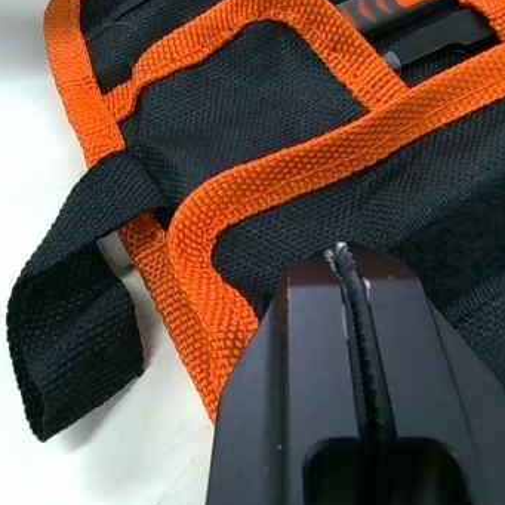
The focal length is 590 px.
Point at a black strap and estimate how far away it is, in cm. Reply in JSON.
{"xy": [76, 347], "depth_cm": 9.8}
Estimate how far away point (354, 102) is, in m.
0.122
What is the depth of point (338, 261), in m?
0.097
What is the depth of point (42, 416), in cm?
10.0
